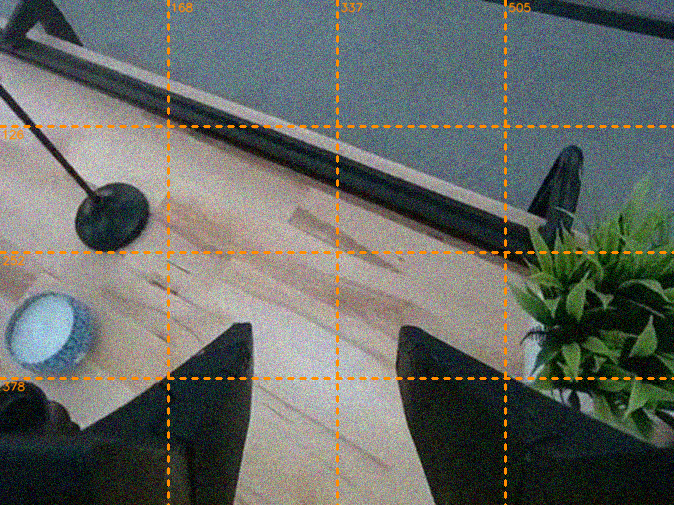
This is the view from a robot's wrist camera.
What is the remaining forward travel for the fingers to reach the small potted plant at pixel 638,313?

8.7 cm.

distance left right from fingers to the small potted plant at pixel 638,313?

Right by 14.4 cm.

